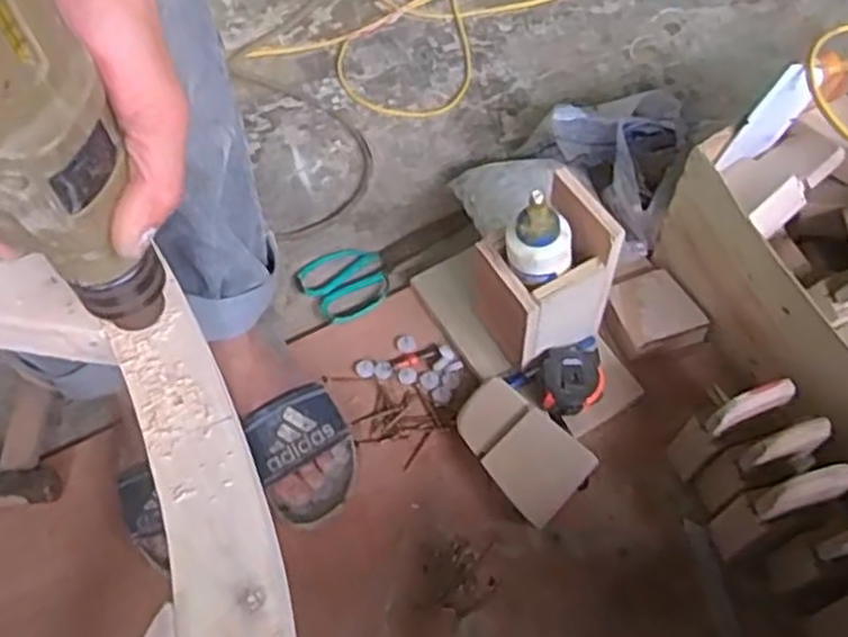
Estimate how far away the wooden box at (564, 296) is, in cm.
83.6
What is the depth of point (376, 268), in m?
0.978
